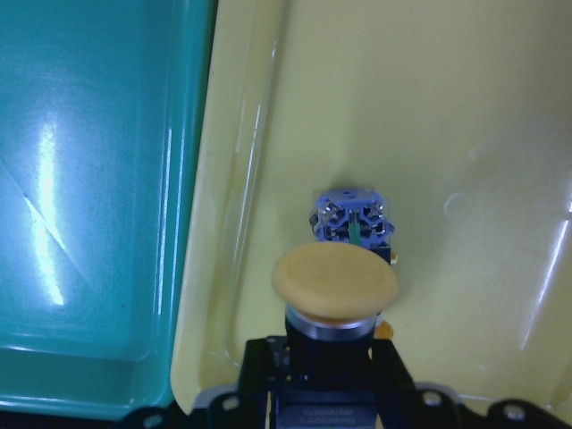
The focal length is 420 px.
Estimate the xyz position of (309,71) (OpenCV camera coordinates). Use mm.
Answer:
(10, -67, 196)

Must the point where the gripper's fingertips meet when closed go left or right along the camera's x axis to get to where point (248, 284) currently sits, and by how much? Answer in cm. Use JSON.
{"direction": "left", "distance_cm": 3.3}

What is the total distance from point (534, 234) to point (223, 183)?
0.169 metres

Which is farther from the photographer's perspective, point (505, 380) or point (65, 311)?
point (505, 380)

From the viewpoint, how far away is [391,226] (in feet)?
0.631

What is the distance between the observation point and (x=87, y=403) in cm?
21.7

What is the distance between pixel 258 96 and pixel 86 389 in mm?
178

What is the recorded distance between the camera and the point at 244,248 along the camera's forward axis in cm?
21.9

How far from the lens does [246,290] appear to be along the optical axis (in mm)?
227

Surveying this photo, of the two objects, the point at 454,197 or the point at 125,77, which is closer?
the point at 125,77

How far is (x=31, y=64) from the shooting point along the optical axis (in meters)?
0.192

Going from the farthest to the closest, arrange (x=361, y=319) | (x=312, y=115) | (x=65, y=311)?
(x=65, y=311), (x=312, y=115), (x=361, y=319)

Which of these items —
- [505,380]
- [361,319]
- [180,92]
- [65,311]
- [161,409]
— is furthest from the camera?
[505,380]

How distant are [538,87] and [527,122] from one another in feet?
0.057

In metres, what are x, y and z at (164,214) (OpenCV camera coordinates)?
(-0.064, 0.000, 0.214)

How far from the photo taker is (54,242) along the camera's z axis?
0.710 feet

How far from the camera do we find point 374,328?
141mm

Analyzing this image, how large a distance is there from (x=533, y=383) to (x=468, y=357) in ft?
0.154

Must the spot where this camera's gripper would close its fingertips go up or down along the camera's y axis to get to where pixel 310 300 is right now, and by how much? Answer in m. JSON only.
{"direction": "up", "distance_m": 0.030}

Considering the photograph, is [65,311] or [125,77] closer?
[125,77]

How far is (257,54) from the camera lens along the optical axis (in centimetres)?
18.0

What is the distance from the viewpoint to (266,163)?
0.207 m

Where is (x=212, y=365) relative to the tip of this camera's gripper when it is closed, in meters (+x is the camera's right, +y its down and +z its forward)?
(-0.052, 0.023, 0.060)

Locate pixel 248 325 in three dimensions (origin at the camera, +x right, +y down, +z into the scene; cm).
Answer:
(-2.2, 6.3, 23.4)

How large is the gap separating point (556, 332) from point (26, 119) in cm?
30.9

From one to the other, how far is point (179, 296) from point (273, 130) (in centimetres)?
9.3

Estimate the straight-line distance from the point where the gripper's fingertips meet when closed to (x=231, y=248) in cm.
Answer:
7.5
